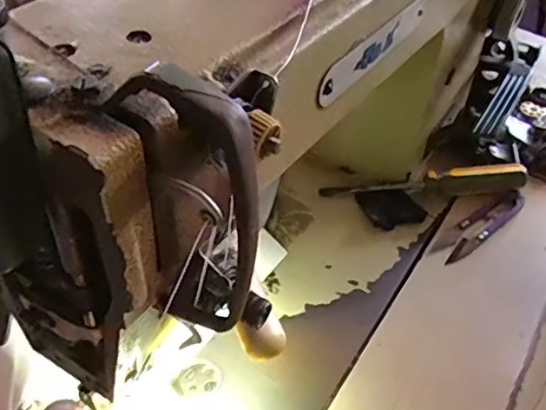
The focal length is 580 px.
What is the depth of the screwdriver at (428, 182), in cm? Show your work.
Opposite edges: (318, 194), (528, 175)
Actual size parallel to the image plane ≈ 16.8 cm
Apparent size = sqrt((528 - 318)^2 + (194 - 175)^2) = 211 px
Depth = focal length * actual size / apparent size = 580 * 16.8 / 211 = 46.2 cm
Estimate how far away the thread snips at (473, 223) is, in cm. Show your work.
Opposite edges: (445, 262), (524, 197)
Actual size parallel to the image plane ≈ 8.0 cm
Apparent size = sqrt((524 - 445)^2 + (262 - 197)^2) = 102 px
Depth = focal length * actual size / apparent size = 580 * 8.0 / 102 = 45.5 cm
